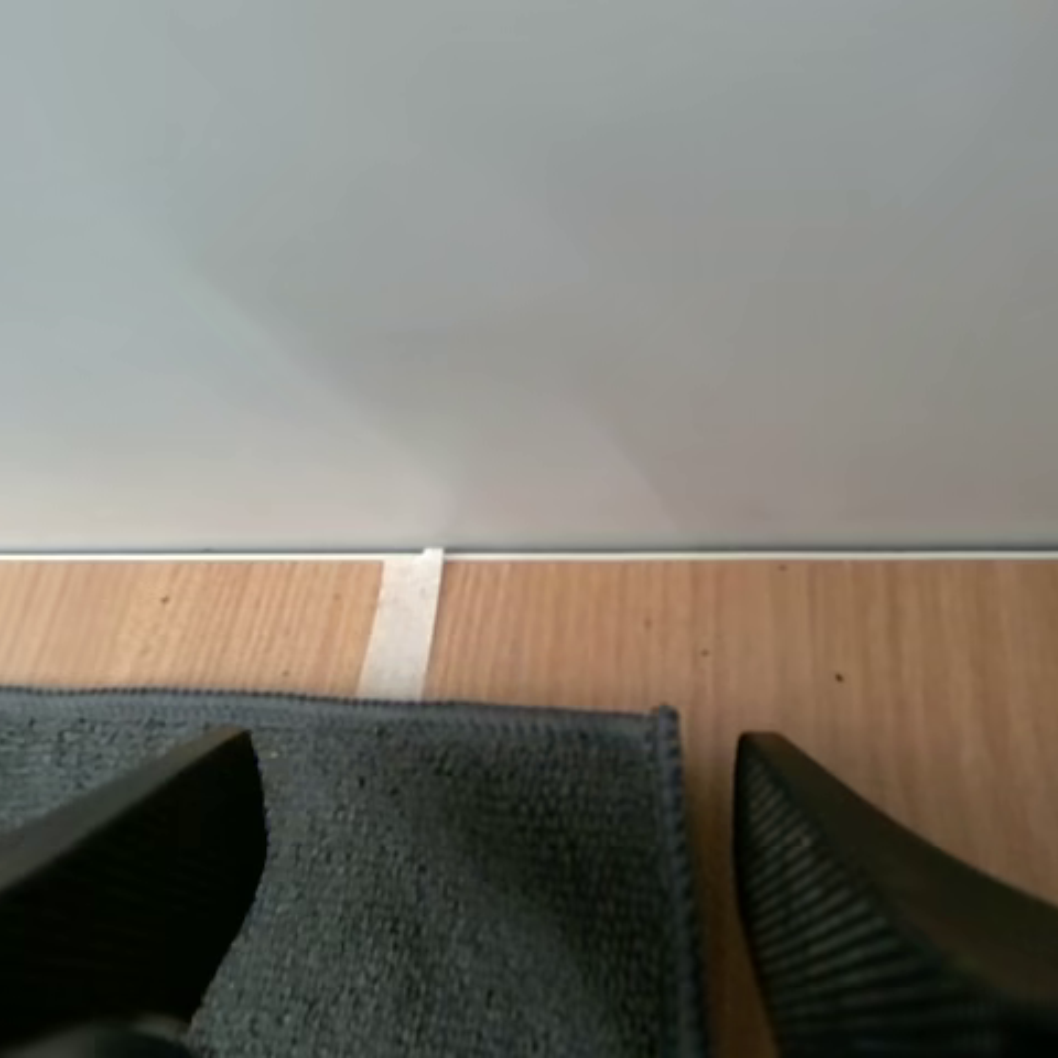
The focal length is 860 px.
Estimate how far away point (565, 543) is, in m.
0.149
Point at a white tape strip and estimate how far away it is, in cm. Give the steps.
Pixel: (408, 624)
Edge pixels: (389, 696), (415, 553)
Apparent size = sqrt((415 - 389)**2 + (696 - 553)**2) = 145 px
True size ~ 2.5 cm
Depth = focal length * true size / apparent size = 860 * 2.5 / 145 = 14.8 cm
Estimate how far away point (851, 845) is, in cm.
8.2
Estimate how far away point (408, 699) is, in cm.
13.9
